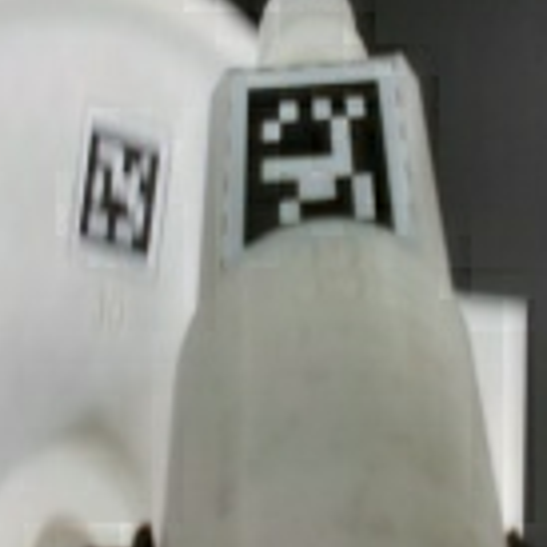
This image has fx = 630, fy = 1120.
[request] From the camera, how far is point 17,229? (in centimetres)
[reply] 18.2 centimetres.
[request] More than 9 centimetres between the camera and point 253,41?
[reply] yes
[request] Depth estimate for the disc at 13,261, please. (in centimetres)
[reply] Depth: 18.2 centimetres.
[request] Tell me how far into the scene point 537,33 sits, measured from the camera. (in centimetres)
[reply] Around 20.5 centimetres.
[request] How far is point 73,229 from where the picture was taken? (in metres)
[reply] Approximately 0.184 metres.
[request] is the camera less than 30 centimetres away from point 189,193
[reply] yes
